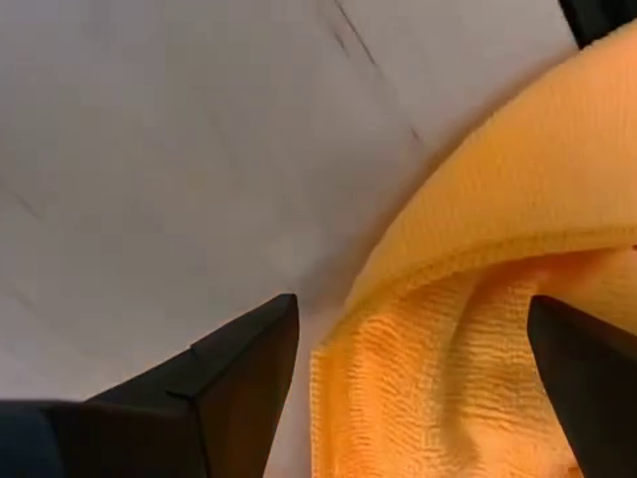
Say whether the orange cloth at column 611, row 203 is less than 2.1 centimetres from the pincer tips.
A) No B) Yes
A

